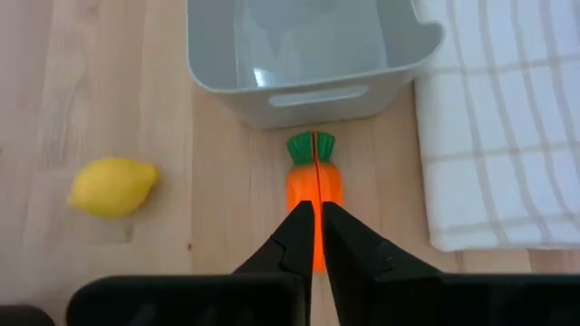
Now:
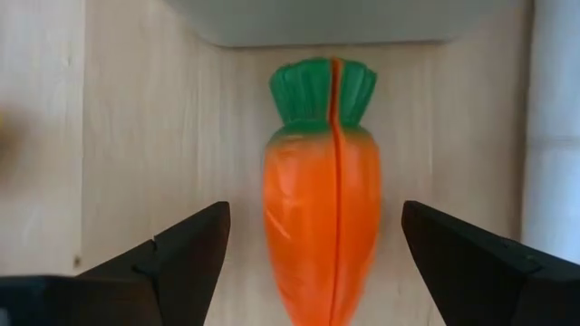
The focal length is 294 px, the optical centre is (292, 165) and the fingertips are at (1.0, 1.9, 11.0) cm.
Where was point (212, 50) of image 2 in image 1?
[255, 131]
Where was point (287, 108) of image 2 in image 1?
[295, 156]
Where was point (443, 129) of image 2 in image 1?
[378, 159]
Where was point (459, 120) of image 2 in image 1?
[386, 154]
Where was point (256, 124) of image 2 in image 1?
[280, 165]
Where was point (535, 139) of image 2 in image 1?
[423, 159]
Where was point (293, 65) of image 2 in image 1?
[296, 136]
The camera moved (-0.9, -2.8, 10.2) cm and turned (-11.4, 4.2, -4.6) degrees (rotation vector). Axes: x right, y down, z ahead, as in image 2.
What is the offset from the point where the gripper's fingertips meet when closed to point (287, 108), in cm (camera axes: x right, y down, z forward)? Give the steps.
Same point in image 1: (295, 156)
Lens distortion: small, but the shift is too small to rely on once the turn is undone
Estimated depth ≈ 9.7 cm
Right of the camera = (x - centre x) · depth / focal length = (287 - 292) · 9.7 / 294 = -0.2 cm
Down from the camera = (y - centre y) · depth / focal length = (108 - 165) · 9.7 / 294 = -1.9 cm
From the fingertips = (right, down, depth) - fingertips = (-0.2, -1.9, 9.7) - (1.0, 1.9, 11.0) = (-1.2, -3.8, -1.3) cm
Would closing now pinch that exact spot? no
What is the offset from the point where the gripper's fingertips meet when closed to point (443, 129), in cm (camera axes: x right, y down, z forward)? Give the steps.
Same point in image 1: (378, 159)
Lens distortion: small
Without the rotation = (378, 159) rotated by (11.4, -4.2, 4.6) degrees = (359, 106)
Disparity in x = 359 - 443 = -84 px
Pixels from centre = 359 - 292 = 67 px
Depth = (focal length · move right - pixels from centre · move ahead) / disparity = (294 · (-0.9) - 67 · 10.2) / (-84) = (-264.6 - 683.4) / (-84) = -948 / (-84) = 11.3 cm
Right of the camera = (x - centre x) · depth / focal length = (443 - 292) · 11.3 / 294 = 5.8 cm
Down from the camera = (y - centre y) · depth / focal length = (129 - 165) · 11.3 / 294 = -1.4 cm
From the fingertips = (right, down, depth) - fingertips = (5.8, -1.4, 11.3) - (1.0, 1.9, 11.0) = (4.8, -3.3, 0.3) cm
Would closing now pinch that exact spot? no
